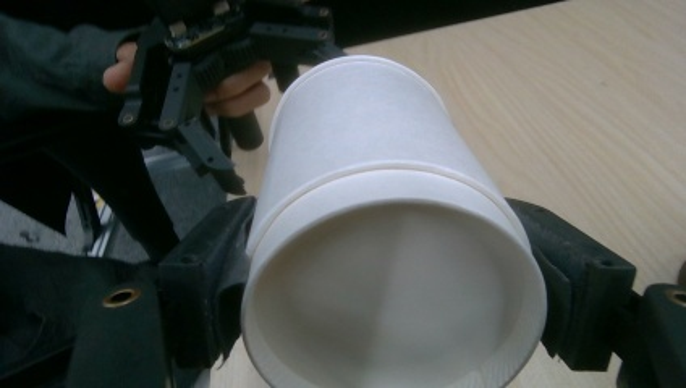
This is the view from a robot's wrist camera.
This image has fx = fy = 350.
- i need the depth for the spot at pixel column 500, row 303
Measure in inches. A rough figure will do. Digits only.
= 3
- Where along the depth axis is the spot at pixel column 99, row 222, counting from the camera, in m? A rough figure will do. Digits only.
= 1.08
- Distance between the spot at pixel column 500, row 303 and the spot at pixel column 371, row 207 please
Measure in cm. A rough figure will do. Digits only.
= 4
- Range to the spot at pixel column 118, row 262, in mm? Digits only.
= 417
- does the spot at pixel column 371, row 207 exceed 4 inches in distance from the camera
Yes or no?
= no
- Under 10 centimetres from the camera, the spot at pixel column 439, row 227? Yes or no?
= yes
